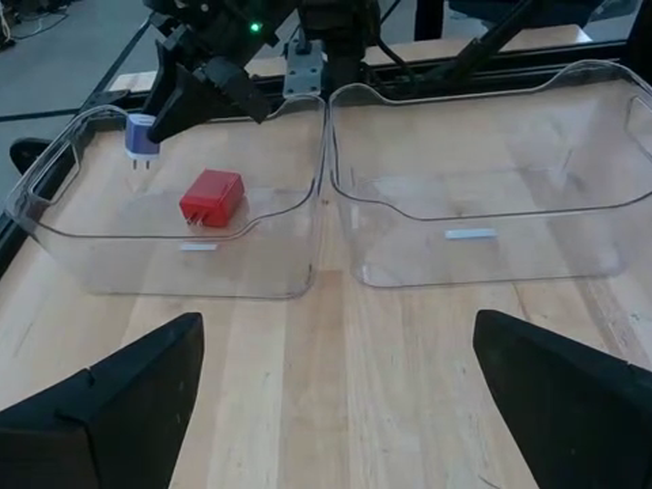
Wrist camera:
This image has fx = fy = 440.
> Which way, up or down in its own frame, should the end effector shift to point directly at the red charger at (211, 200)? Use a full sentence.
To aim directly at the red charger at (211, 200), the end effector must shift, in its own frame, down.
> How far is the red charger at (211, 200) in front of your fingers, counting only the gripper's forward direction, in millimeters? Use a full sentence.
Ignoring sideways offset, the red charger at (211, 200) is ahead of the fingertips along the gripper's axis by 334 millimeters.
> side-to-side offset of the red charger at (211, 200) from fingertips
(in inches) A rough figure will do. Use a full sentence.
Laterally, the red charger at (211, 200) lies away from the gripper tips by 4 inches to the left.
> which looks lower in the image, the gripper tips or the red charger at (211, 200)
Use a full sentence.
In the image, the gripper tips appear lower than the red charger at (211, 200).
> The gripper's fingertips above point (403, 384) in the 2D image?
Yes.
